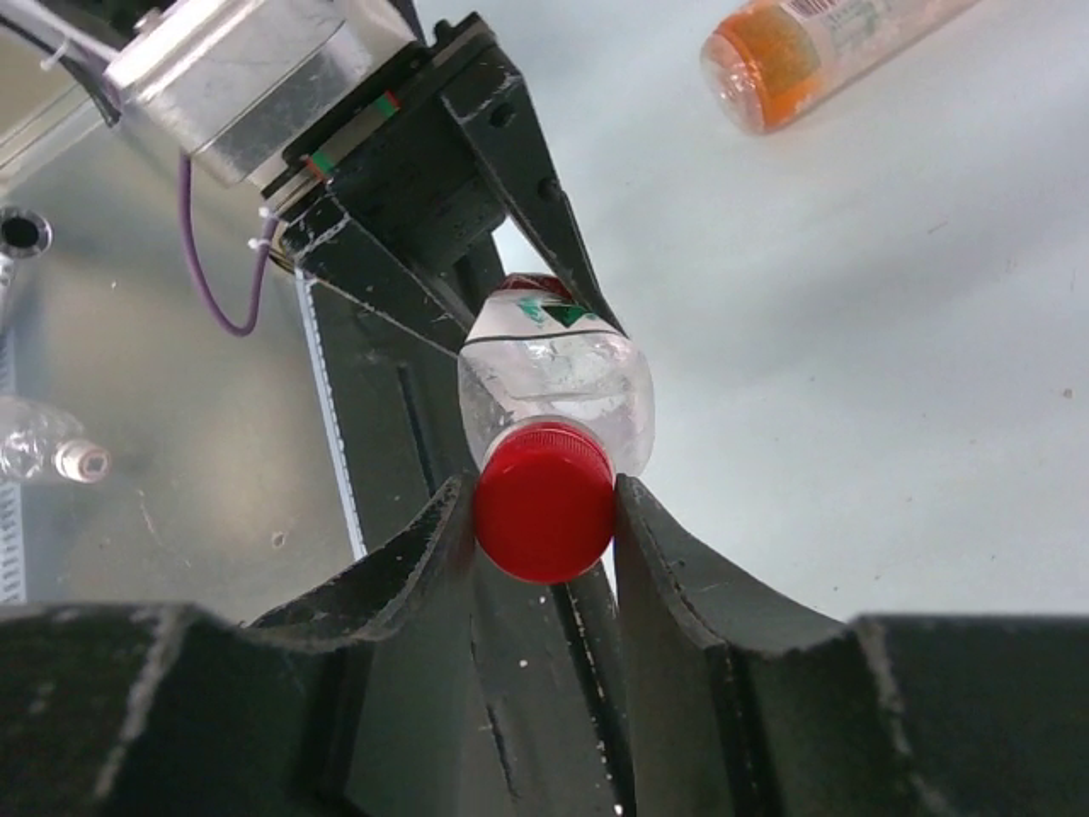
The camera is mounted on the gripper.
[request] Toward which side of the frame must the white cap at (80, 460) be moved to get to the red cap at (541, 502)? Say left or right.
[reply] right
[request] To bring the bottle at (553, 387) to the white cap at (80, 460), is the motion to the right or to the left in the image?
[reply] left
[request] With the bottle as the destination, does the white cap at (80, 460) travel closer to the camera or farther from the camera?
[reply] closer
[request] Based on the photo, is the red cap at (541, 502) too wide to grip with fingers that open to 1 centimeter? (Y/N)
[reply] Y
[request] The white cap at (80, 460) is where the red cap at (541, 502) needs to go. Does it have to move closer to the camera or farther from the camera?
[reply] farther
